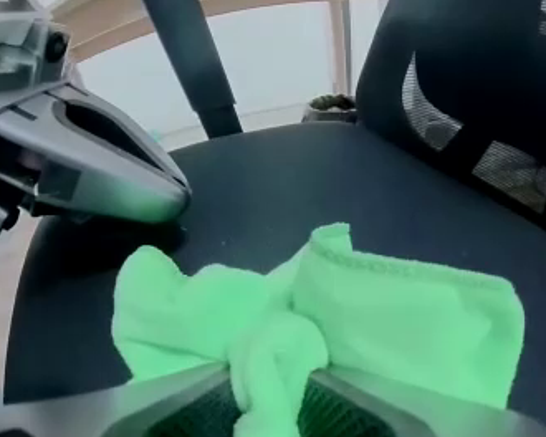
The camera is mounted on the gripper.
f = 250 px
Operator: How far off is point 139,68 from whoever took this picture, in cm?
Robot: 118.2 cm.
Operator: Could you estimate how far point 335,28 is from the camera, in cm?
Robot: 116.7 cm.
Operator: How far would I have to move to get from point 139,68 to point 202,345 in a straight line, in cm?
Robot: 156.3 cm.
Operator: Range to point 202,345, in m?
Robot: 0.100 m.
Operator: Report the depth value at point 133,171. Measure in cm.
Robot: 11.2 cm.
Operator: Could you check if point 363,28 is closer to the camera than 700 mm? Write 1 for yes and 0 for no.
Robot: 0
